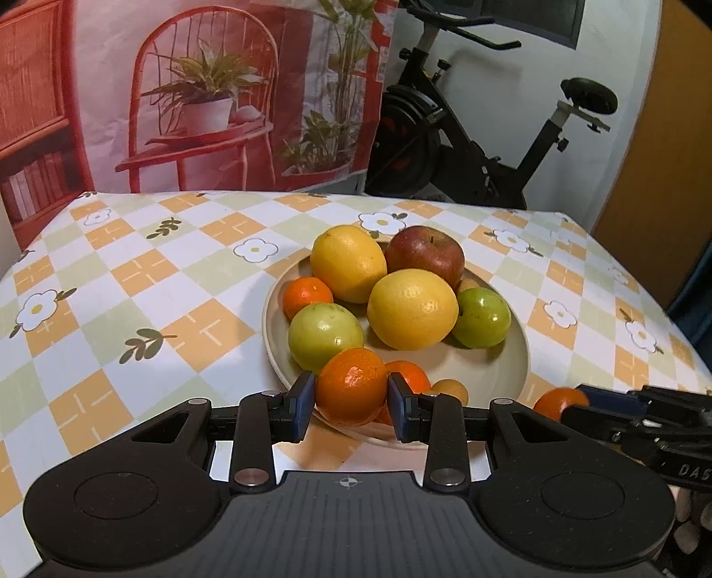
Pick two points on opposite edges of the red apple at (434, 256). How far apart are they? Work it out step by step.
Physical span ~ 6.4 cm
Endpoints: (388, 244), (464, 264)
Span in pixels = sqrt((464 - 388)**2 + (264 - 244)**2) = 79 px
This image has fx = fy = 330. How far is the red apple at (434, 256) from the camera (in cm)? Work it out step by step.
Distance = focal length * physical span / span in pixels = 330 * 6.4 / 79 = 26.7 cm
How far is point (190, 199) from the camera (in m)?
0.389
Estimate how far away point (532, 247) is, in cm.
40.2
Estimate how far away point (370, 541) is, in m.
0.045
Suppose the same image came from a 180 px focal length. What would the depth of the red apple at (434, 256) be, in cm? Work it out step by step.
Distance = focal length * physical span / span in pixels = 180 * 6.4 / 79 = 14.6 cm
